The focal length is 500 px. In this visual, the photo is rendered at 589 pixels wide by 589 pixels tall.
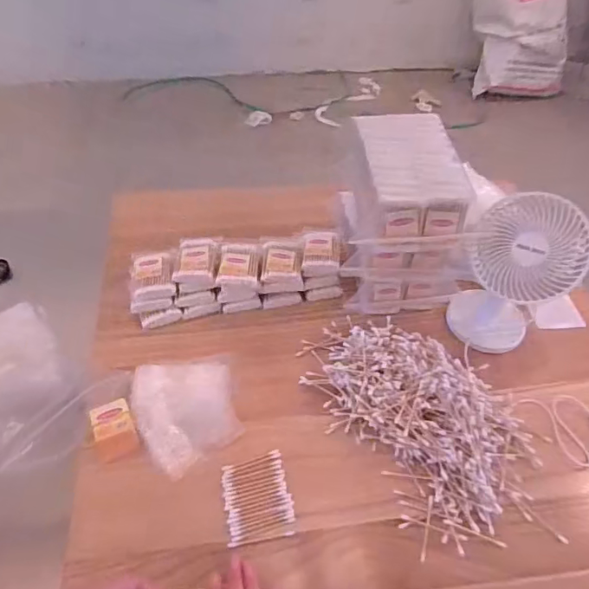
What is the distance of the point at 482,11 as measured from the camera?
2.244 meters

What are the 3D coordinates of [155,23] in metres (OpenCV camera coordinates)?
(-0.643, -1.252, 2.306)

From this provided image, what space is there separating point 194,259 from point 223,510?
1.127 feet

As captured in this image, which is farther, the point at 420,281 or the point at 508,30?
the point at 508,30

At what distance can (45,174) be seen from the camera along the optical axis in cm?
243.1

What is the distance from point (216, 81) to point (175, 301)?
1.657 metres

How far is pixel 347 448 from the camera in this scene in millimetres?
625

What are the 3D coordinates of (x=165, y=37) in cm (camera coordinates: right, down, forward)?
(-60.8, -121.4, 235.6)

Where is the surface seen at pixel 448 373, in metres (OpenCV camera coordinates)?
(0.193, 0.099, 0.625)

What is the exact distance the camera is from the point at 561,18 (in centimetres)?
216.4

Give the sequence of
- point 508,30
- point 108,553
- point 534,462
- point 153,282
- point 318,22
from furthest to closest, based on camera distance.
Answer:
point 318,22 > point 508,30 > point 153,282 > point 534,462 > point 108,553

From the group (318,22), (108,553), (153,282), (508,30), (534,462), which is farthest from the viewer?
(318,22)

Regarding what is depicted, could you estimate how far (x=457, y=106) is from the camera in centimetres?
248.3

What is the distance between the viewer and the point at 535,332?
0.753 meters

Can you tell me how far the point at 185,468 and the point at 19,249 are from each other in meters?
2.163

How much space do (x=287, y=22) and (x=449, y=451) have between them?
241.4cm

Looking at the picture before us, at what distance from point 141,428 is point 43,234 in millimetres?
2127

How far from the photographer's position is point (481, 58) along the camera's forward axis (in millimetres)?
2340

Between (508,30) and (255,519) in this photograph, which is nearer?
(255,519)

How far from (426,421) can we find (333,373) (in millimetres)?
133

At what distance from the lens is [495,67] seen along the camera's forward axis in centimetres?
229.6

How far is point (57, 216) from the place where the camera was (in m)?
2.462

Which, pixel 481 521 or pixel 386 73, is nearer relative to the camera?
pixel 481 521
